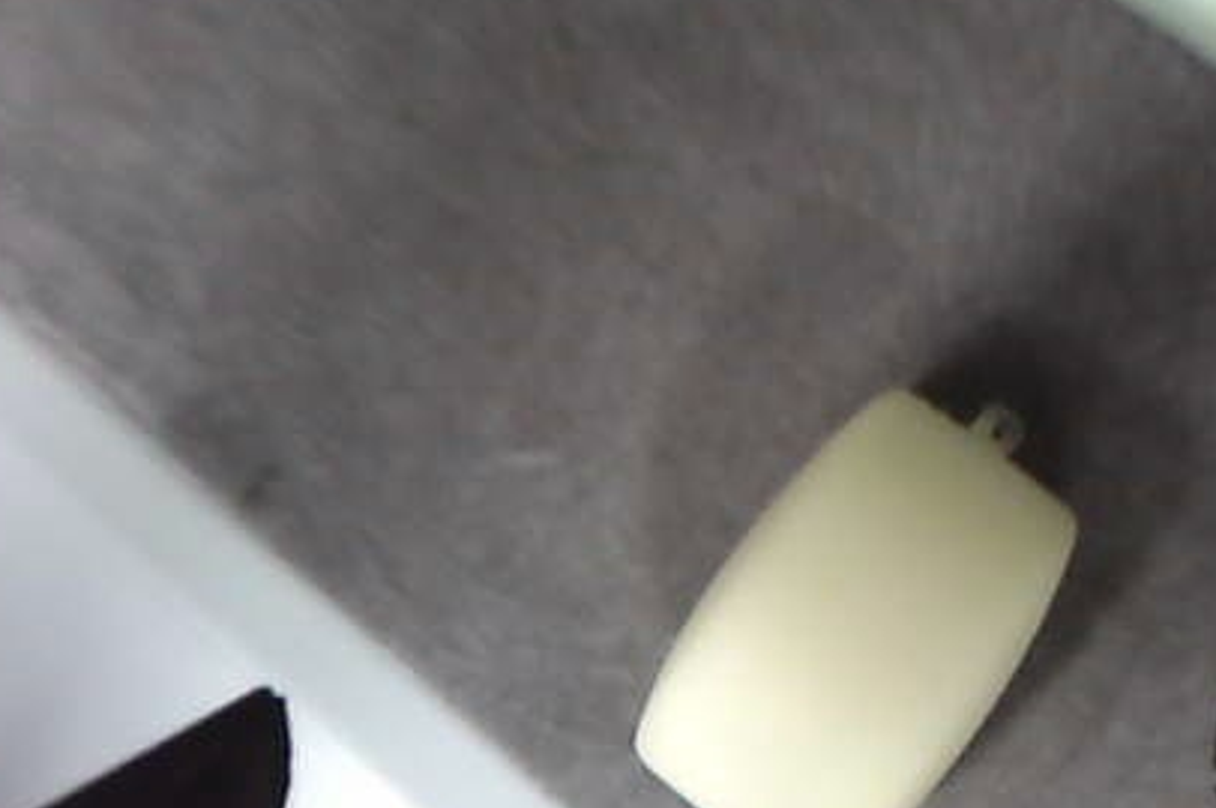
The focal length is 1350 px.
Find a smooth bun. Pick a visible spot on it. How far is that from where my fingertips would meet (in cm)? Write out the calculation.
Where the fingertips would meet: pixel (759, 729), depth ≈ 12.3 cm
Smooth bun: pixel (861, 635), depth ≈ 16.1 cm
Ahead = object depth − fingertip depth = 16.1 − 12.3 = 3.8 cm
Right of the fingertips ≈ 1.2 cm
Down from the fingertips ≈ -0.2 cm
Total distance = √(ahead² + right² + down²) = √(3.8² + 1.2² + (-0.2)²) = 4.0 cm
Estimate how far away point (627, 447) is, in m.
0.21
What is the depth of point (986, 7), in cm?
19.3
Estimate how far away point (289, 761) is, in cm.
12.5
